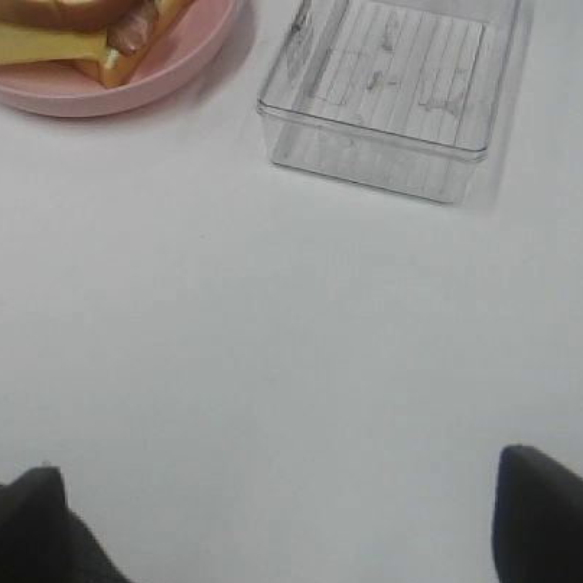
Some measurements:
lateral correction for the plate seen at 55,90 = left
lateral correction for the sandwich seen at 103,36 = left
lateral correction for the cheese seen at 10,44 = left
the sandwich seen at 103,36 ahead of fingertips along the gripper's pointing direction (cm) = 40
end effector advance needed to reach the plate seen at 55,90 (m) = 0.40
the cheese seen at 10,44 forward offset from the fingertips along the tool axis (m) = 0.40
